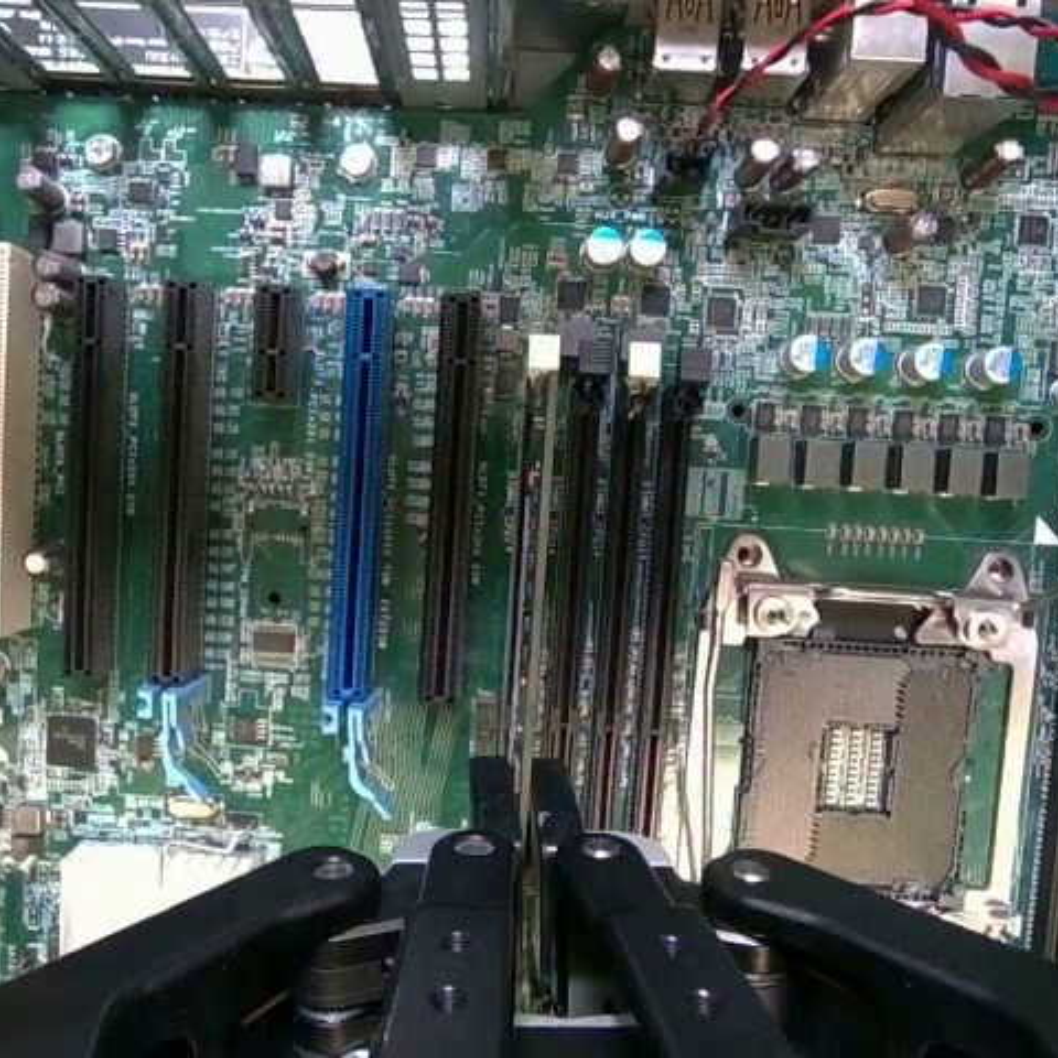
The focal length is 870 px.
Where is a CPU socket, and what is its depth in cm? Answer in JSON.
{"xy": [860, 752], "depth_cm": 19.6}
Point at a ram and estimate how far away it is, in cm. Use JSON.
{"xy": [519, 574], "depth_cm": 19.8}
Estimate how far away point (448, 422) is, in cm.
19.1
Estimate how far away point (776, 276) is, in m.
0.19
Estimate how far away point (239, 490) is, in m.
0.20
